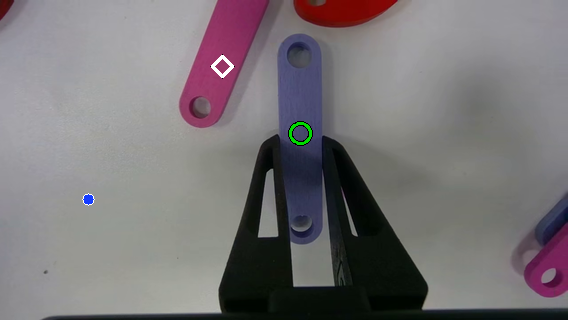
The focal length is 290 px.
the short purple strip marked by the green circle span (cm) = 8.6
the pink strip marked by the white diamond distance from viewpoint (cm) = 11.6
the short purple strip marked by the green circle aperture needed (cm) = 1.6
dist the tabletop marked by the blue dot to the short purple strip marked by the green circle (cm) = 10.2
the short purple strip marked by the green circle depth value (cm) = 11.3
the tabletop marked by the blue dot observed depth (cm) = 13.0
